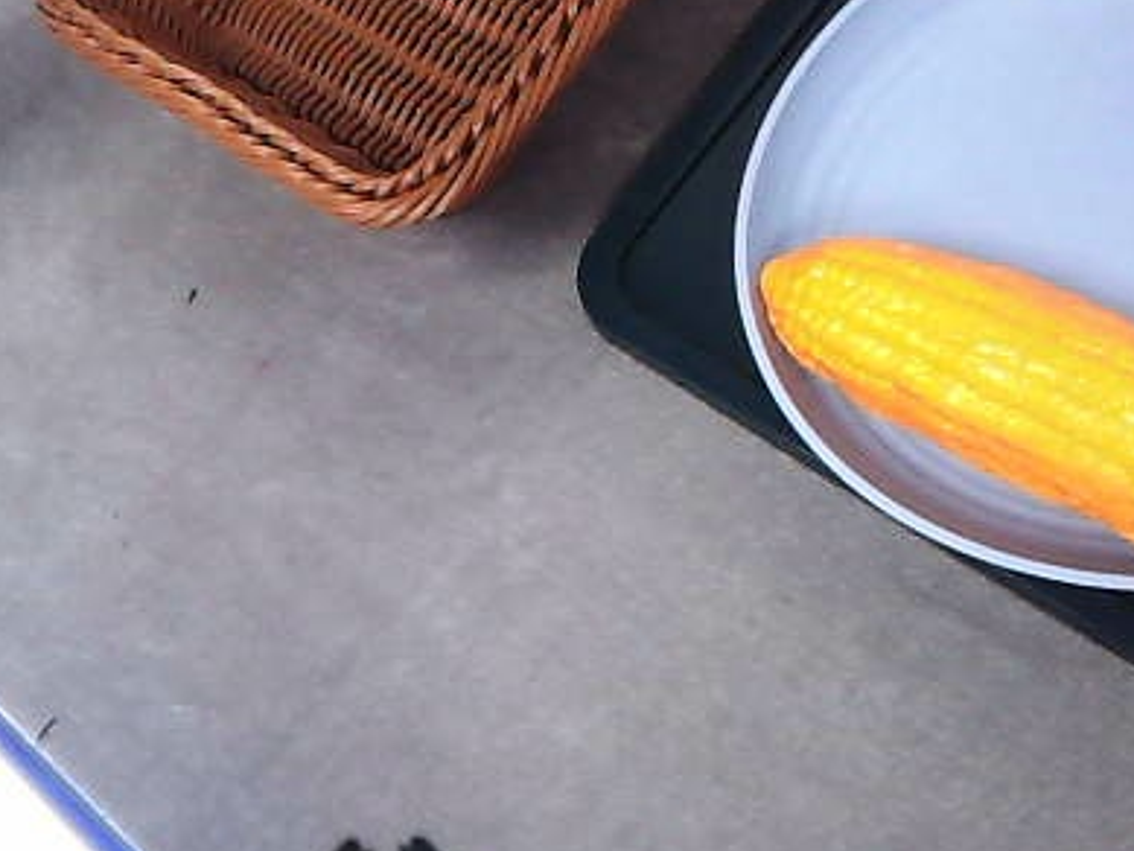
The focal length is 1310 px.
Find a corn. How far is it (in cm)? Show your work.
Pixel: (1027, 391)
Edge pixels: (991, 473), (1077, 294)
Size in pixels = √((1077 - 991)² + (473 - 294)²) = 199 px
True size ≈ 4.6 cm
Depth = focal length · true size / size in pixels = 1310 · 4.6 / 199 = 30.3 cm
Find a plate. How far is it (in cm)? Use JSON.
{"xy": [998, 71], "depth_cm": 37.3}
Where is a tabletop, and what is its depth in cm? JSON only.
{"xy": [386, 511], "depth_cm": 41.2}
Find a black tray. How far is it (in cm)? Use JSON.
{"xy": [706, 304], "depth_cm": 39.1}
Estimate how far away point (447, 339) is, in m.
0.42
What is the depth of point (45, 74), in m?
0.53
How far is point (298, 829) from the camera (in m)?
0.39
